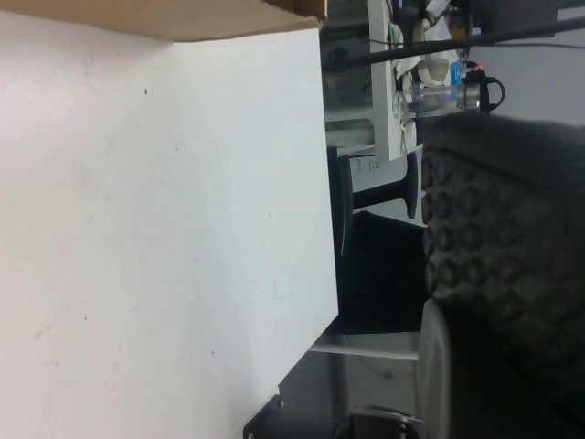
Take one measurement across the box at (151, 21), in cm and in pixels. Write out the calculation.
Actual size ≈ 17.2 cm
Edge pixels: (59, 21), (322, 21)
Size in pixels = 322 − 59 = 263 px
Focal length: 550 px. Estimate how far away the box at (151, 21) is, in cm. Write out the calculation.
Distance from the camera = focal length × actual size / size in pixels = 550 × 17.2 / 263 = 36.0 cm
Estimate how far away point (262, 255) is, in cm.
59.7
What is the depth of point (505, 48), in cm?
258.3
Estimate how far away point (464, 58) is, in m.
2.228
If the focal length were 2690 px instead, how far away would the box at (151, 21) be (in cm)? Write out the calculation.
Distance from the camera = focal length × actual size / size in pixels = 2690 × 17.2 / 263 = 175.9 cm
